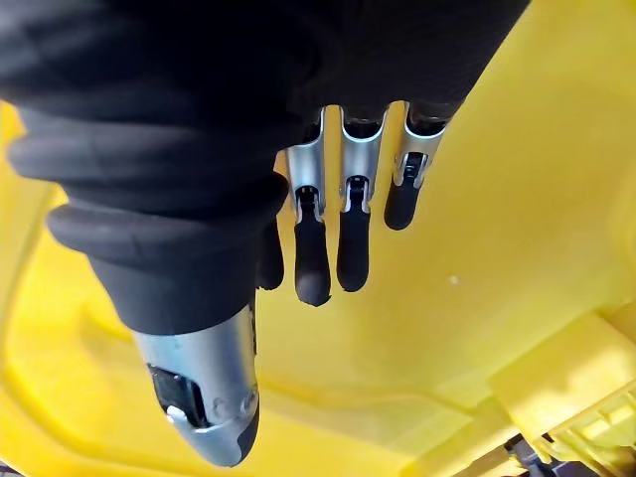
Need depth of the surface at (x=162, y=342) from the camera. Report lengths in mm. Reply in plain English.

The camera is separated from the surface at (x=162, y=342) by 64 mm.

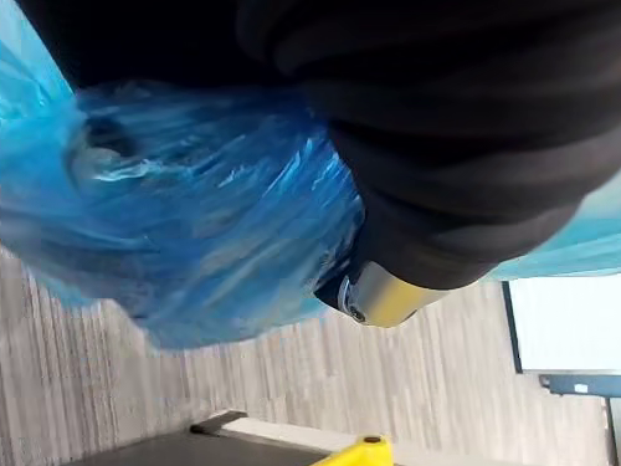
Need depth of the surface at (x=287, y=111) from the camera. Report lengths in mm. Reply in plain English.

The camera is separated from the surface at (x=287, y=111) by 97 mm.

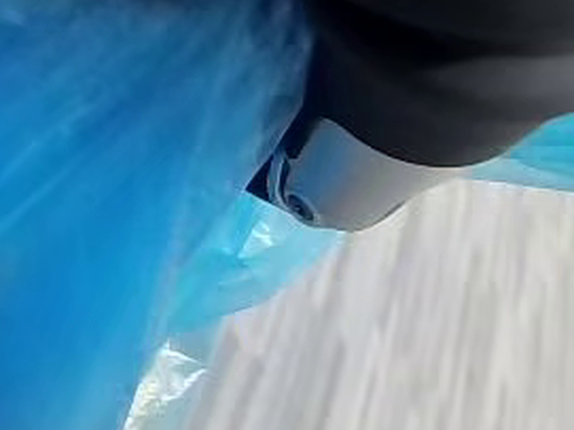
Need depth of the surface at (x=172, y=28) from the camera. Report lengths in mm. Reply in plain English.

The camera is separated from the surface at (x=172, y=28) by 78 mm.

